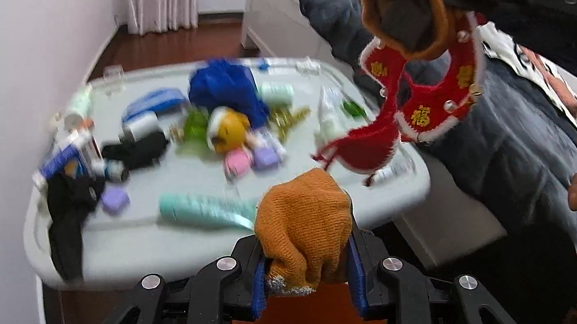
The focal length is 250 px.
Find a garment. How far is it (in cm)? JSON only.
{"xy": [423, 104], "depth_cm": 13.4}
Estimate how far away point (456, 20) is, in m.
0.11
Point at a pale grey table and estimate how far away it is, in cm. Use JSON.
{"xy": [124, 238], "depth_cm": 21.6}
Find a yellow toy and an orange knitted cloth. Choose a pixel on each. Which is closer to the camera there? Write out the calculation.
Yellow toy: pixel (229, 131), depth: about 31.7 cm
Orange knitted cloth: pixel (305, 230), depth: about 9.1 cm
Depths: 9.1 < 31.7
Closer to the camera: orange knitted cloth
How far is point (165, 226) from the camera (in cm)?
24.4
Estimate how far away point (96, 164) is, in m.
0.25
